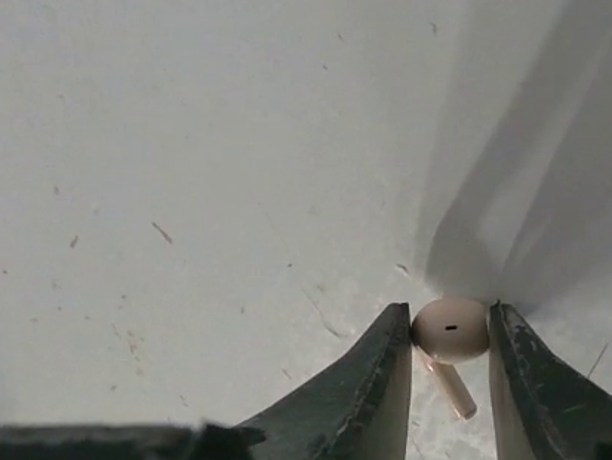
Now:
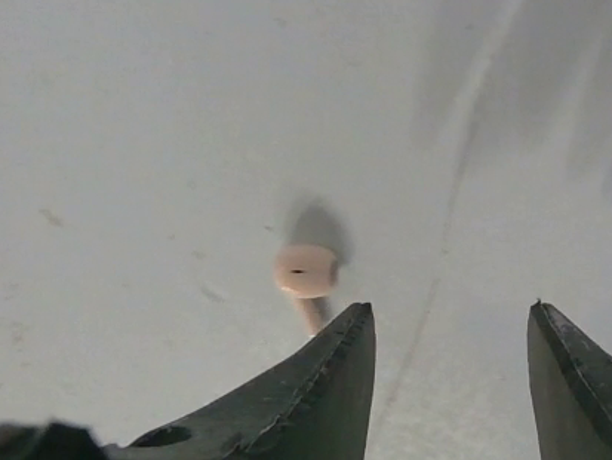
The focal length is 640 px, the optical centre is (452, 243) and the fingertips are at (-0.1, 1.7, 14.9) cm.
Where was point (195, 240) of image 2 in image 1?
[317, 270]
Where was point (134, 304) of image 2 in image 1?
[250, 329]
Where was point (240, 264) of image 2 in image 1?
[368, 302]
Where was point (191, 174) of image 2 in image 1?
[314, 200]
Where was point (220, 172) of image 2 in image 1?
[347, 201]
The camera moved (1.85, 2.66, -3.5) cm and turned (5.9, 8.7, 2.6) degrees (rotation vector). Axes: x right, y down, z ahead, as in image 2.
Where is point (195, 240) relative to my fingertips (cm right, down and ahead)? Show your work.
Same point in image 1: (317, 270)
Lens distortion: small
Corrected for the turn = (317, 270) rotated by (-5.9, -8.7, -2.6) degrees = (212, 348)
Parallax in y = 348 - 240 = 108 px
Pixels from centre = 348 - 243 = 105 px
Depth = (focal length * move down - pixels from centre * move ahead) / parallax = (640 * 2.66 - 105 * (-3.5)) / 108 = (1702.4 - (-367.5)) / 108 = 2069.9 / 108 = 19.2 cm
Right of the camera = (x - centre x) * depth / focal length = (195 - 452) * 19.2 / 640 = -7.7 cm
Down from the camera = (y - centre y) * depth / focal length = (240 - 243) * 19.2 / 640 = -0.1 cm
Offset = (right, down, depth) - fingertips = (-7.7, -0.1, 19.2) - (-0.1, 1.7, 14.9) = (-7.6, -1.8, 4.3) cm
If I closed now, would that point be between the fingertips? no
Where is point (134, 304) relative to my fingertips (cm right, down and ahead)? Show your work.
Same point in image 1: (250, 329)
Lens distortion: small
Corrected for the turn = (250, 329) rotated by (-5.9, -8.7, -2.6) degrees = (137, 417)
Parallax in y = 417 - 304 = 113 px
Pixels from centre = 417 - 243 = 174 px
Depth = (focal length * move down - pixels from centre * move ahead) / parallax = (640 * 2.66 - 174 * (-3.5)) / 113 = (1702.4 - (-609)) / 113 = 2311.4 / 113 = 20.5 cm
Right of the camera = (x - centre x) * depth / focal length = (134 - 452) * 20.5 / 640 = -10.2 cm
Down from the camera = (y - centre y) * depth / focal length = (304 - 243) * 20.5 / 640 = 2.0 cm
Offset = (right, down, depth) - fingertips = (-10.2, 2.0, 20.5) - (-0.1, 1.7, 14.9) = (-10.1, 0.3, 5.6) cm
If I closed now, would that point be between the fingertips? no
